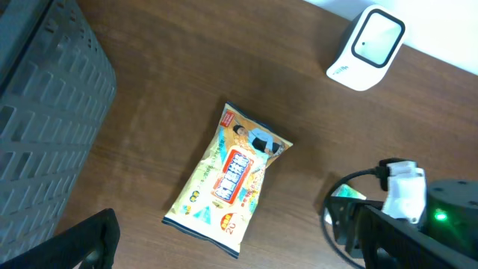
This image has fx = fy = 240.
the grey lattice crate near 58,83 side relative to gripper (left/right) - left
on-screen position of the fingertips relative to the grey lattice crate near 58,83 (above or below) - below
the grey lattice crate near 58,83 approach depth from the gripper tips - 15.6 centimetres
